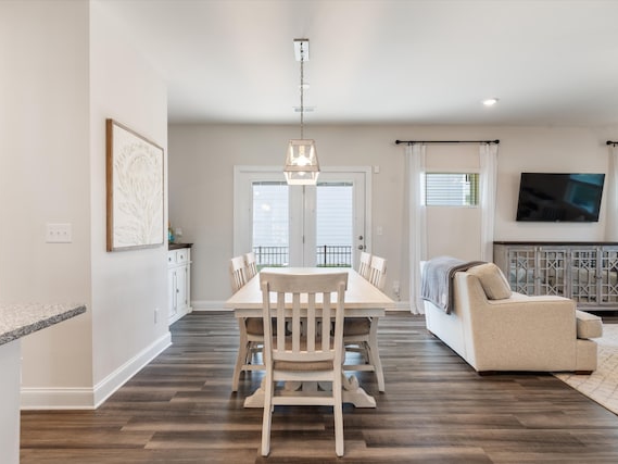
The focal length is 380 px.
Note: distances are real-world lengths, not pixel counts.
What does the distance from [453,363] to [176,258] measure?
3274 millimetres

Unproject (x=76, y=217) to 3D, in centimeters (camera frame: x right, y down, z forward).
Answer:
(-148, -9, 239)

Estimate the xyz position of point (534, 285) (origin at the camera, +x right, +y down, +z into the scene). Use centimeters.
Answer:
(294, 69, 488)

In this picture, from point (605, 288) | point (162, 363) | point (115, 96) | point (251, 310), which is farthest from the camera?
point (605, 288)

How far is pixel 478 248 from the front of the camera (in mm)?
5329

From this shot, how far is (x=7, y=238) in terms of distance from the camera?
2358 mm

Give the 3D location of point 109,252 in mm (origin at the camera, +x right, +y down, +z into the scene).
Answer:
(-1380, 143, 2593)

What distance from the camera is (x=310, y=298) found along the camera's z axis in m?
1.90

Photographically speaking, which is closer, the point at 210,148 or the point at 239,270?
the point at 239,270

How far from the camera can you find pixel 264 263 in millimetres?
5360

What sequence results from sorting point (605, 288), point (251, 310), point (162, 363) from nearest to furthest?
point (251, 310)
point (162, 363)
point (605, 288)

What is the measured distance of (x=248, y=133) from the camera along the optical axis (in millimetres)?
5325

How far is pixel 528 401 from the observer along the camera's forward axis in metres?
2.52

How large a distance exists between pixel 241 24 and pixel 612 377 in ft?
12.6

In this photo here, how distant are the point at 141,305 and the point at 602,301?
5573 mm

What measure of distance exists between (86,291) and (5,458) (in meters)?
1.40

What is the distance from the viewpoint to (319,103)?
4379 millimetres

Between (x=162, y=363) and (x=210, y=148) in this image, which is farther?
(x=210, y=148)

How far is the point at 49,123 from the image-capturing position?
2.37 meters

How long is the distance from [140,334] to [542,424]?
294 centimetres

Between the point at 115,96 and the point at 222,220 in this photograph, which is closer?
the point at 115,96

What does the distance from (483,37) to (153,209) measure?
3.01 meters

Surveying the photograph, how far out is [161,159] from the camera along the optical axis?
3545mm
